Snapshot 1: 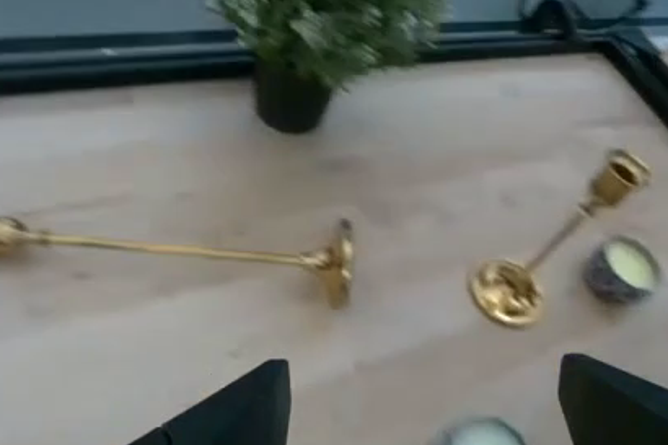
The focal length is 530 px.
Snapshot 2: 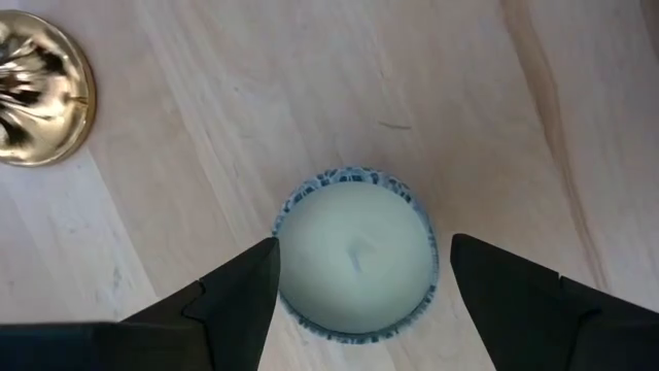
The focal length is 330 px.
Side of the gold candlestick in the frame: left.
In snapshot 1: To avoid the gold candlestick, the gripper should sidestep left.
